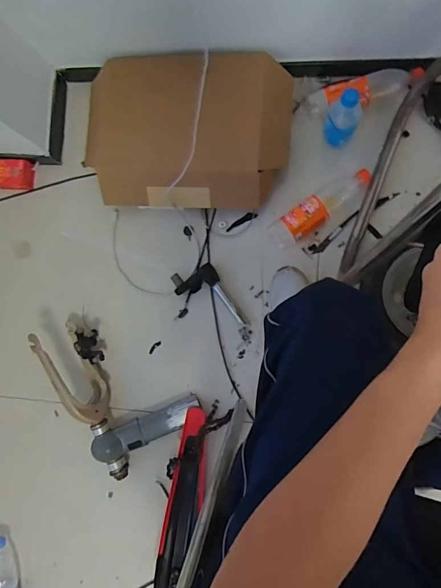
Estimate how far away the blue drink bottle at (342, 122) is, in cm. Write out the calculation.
Endpoints: (355, 89), (329, 146)
Actual size ≈ 12.5 cm
Size in pixels = sqrt((355 - 329)^2 + (146 - 89)^2) = 63 px
Focal length ≈ 400 px
Depth = focal length * actual size / size in pixels = 400 * 12.5 / 63 = 79.4 cm
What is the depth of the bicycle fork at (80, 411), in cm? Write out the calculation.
Endpoints: (33, 333), (118, 480)
Actual size ≈ 37.4 cm
Size in pixels = sqrt((118 - 33)^2 + (480 - 333)^2) = 170 px
Depth = focal length * actual size / size in pixels = 400 * 37.4 / 170 = 88.0 cm
